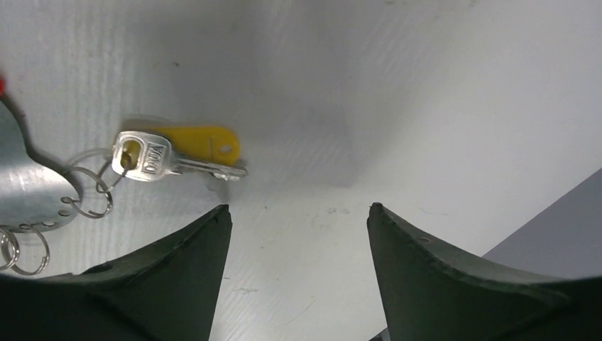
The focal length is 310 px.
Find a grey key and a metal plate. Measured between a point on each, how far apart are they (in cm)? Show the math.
Grey key: pixel (162, 161), depth ≈ 13.9 cm
Metal plate: pixel (34, 187), depth ≈ 13.4 cm
Difference across the image ≈ 5.6 cm
Depth difference = 13.9 - 13.4 = 0.5 cm
Straight-line distance = √(difference across the image² + depth difference²) = √(5.6² + 0.5²) = 5.6 cm
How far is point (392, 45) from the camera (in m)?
0.133
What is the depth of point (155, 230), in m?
0.174
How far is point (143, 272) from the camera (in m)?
0.069
